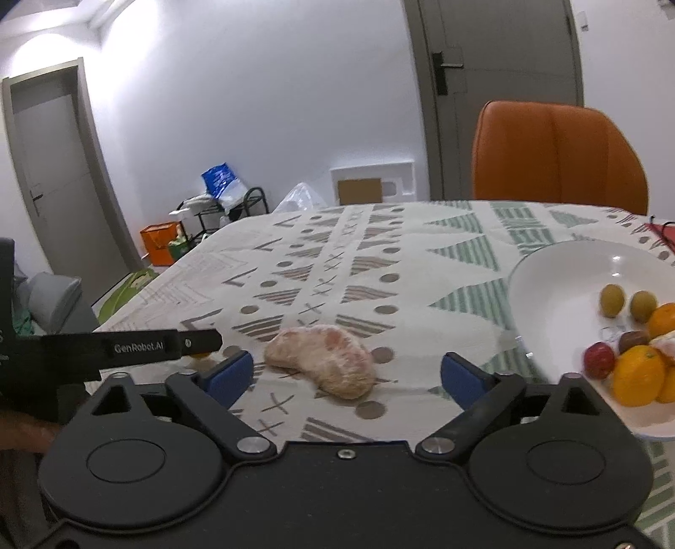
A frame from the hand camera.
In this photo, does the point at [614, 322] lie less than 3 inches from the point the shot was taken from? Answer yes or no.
No.

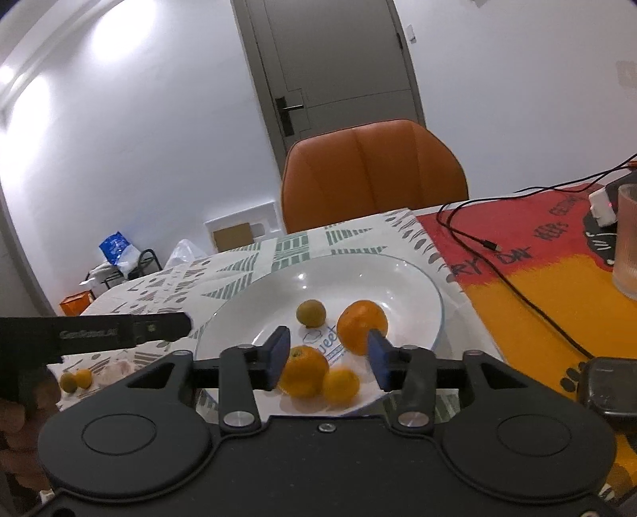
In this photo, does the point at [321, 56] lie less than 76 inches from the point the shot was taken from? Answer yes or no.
Yes.

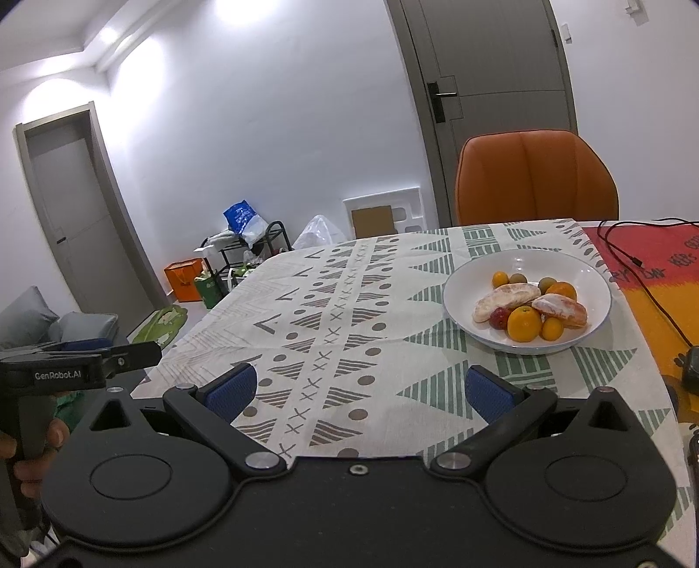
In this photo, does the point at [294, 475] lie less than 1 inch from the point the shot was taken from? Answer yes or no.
No.

